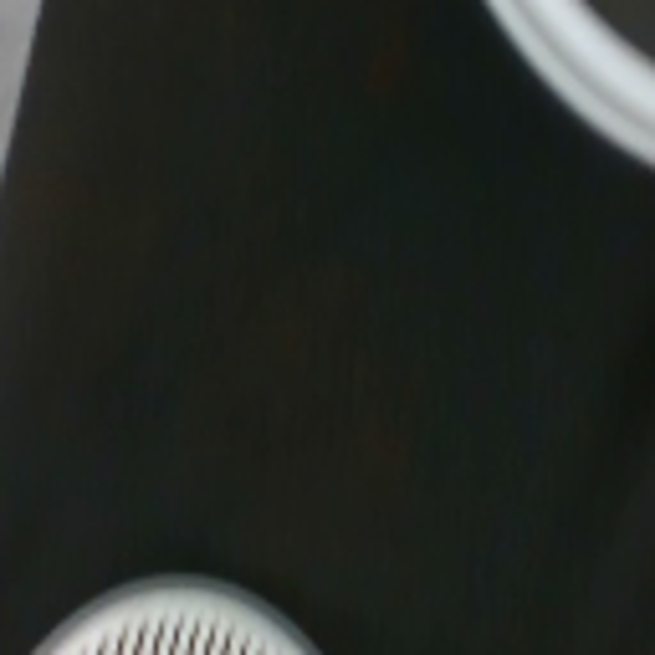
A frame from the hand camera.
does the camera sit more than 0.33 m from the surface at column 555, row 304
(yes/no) Yes.
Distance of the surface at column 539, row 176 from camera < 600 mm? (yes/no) Yes.
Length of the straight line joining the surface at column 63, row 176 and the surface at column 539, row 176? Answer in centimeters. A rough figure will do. Roughly 18 cm.
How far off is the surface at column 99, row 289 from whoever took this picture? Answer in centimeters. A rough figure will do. Estimated at 46 cm.
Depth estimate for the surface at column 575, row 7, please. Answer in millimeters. That's 469 mm.
